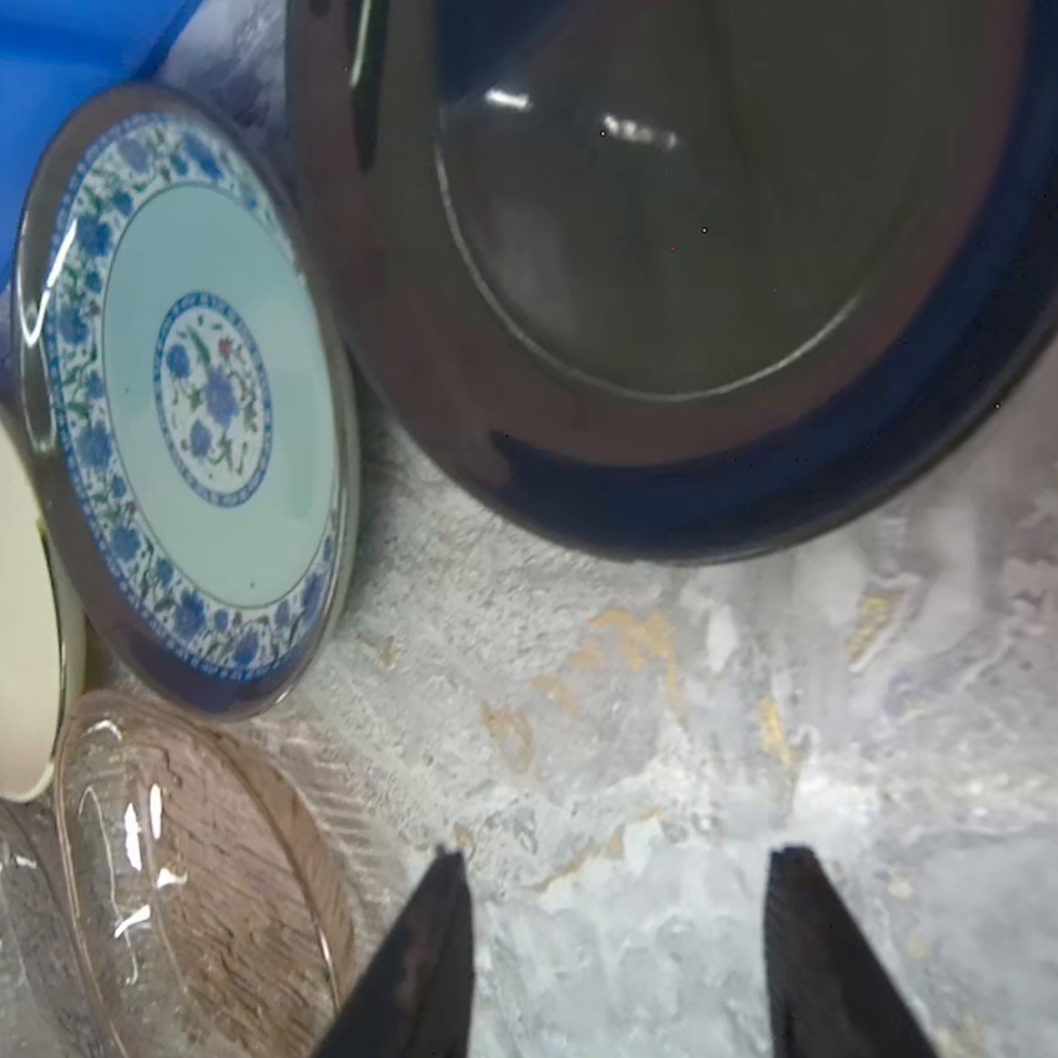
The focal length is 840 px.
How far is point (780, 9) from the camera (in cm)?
12.8
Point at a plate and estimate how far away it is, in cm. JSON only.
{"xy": [180, 357], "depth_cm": 23.3}
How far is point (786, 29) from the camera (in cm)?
12.8
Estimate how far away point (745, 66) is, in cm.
13.3
